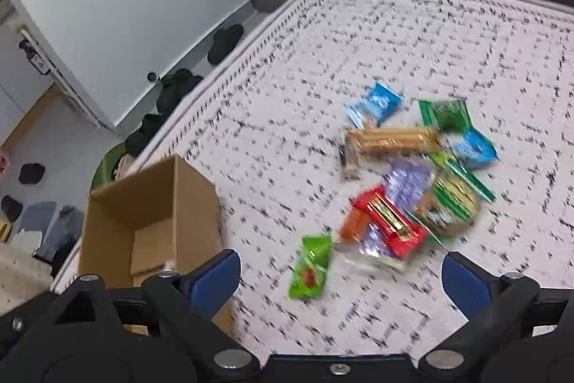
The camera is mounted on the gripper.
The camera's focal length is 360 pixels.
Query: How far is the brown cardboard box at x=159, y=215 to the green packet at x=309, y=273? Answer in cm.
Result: The Euclidean distance from the brown cardboard box at x=159, y=215 to the green packet at x=309, y=273 measures 22.5 cm.
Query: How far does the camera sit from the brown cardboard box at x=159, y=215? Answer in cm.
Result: The scene depth at the brown cardboard box at x=159, y=215 is 41.3 cm.
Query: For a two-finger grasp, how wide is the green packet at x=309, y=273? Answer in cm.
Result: The span of the green packet at x=309, y=273 from edge to edge is 3.0 cm.
